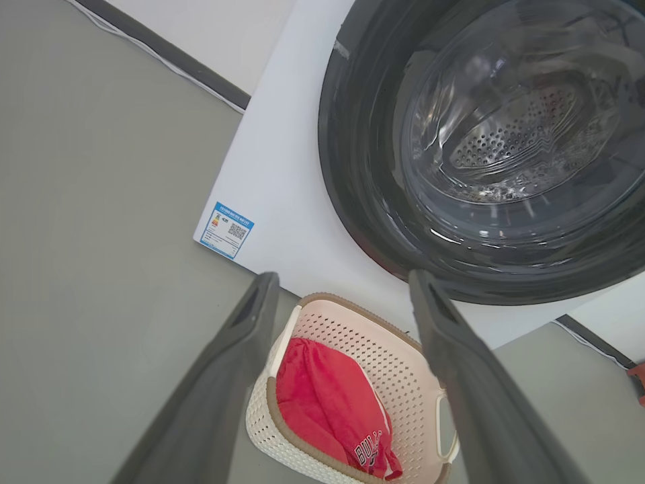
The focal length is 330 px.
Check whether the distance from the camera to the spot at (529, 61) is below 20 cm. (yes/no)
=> no
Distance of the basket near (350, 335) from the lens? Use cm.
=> approximately 56.6 cm
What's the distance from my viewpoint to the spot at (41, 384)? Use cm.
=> approximately 41.5 cm
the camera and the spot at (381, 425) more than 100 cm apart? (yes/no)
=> no
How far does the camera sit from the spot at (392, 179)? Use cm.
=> approximately 43.2 cm
